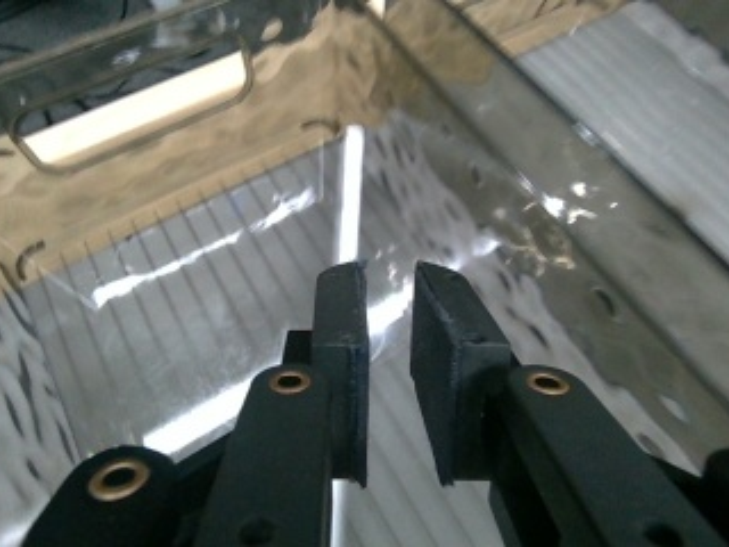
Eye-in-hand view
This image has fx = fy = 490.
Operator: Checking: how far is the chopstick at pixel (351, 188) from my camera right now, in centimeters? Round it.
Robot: 22 cm
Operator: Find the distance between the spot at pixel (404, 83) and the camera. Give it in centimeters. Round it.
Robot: 17 cm
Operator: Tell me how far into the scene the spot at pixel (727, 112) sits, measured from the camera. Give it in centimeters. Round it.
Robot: 25 cm
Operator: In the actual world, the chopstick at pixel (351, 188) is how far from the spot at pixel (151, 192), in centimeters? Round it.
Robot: 9 cm
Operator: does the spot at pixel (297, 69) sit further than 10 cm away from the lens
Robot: yes
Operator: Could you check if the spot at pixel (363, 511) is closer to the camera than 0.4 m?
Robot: yes
